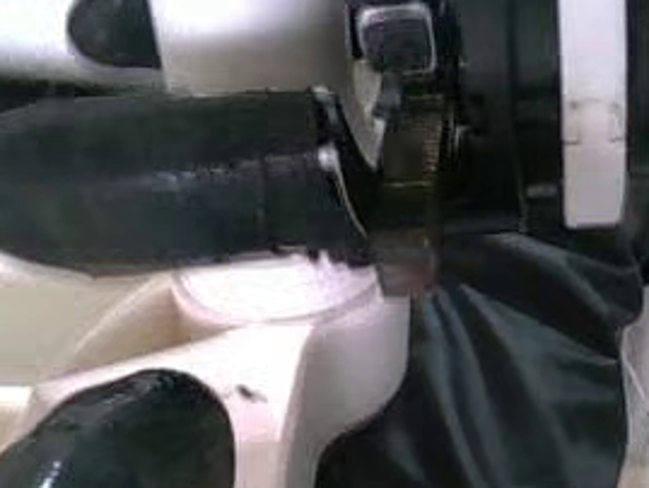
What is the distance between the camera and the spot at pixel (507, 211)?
roughly 15.5 cm

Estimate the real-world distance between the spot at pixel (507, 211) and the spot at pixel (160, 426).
roughly 8.4 cm

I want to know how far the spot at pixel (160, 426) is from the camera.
roughly 8.6 cm

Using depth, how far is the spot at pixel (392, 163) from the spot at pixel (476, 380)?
roughly 15.1 cm

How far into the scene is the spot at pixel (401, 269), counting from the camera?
roughly 14.2 cm

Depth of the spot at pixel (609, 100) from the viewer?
roughly 14.2 cm

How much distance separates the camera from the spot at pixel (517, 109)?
roughly 14.7 cm

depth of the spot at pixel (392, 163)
roughly 14.2 cm

